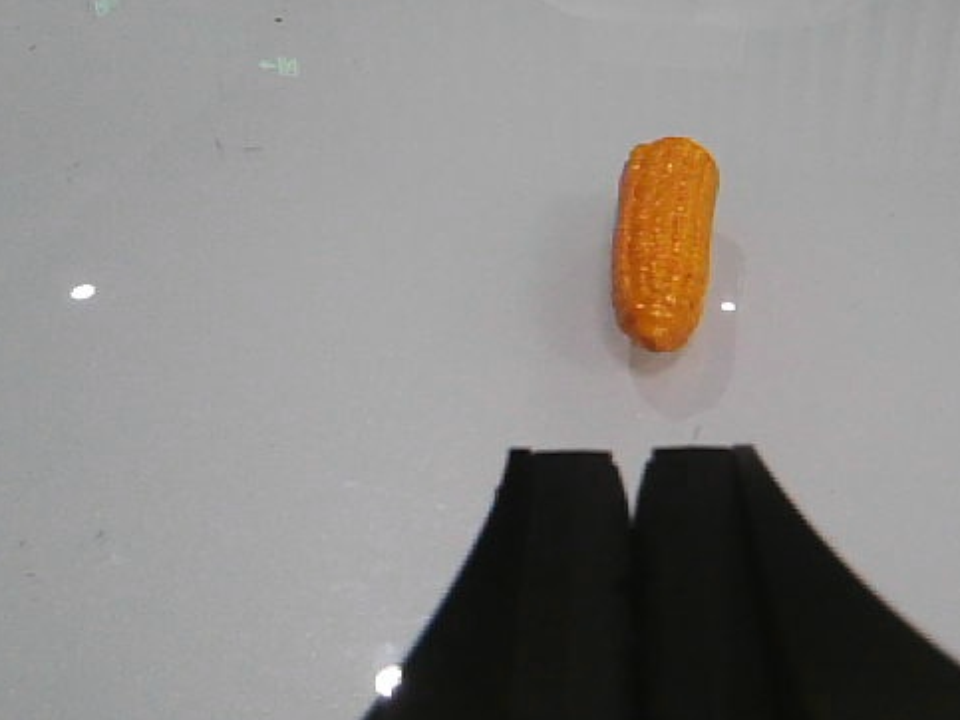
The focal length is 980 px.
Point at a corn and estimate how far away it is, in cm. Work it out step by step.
Position in the image: (660, 251)
Edge pixels: (615, 239), (710, 248)
Apparent span = √((710 - 615)² + (248 - 239)²) = 95 px
Actual span ≈ 3.9 cm
Distance from the camera = focal length · actual span / apparent span = 980 · 3.9 / 95 = 40.2 cm
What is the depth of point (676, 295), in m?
0.38
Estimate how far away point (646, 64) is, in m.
0.66
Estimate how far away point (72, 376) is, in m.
0.39
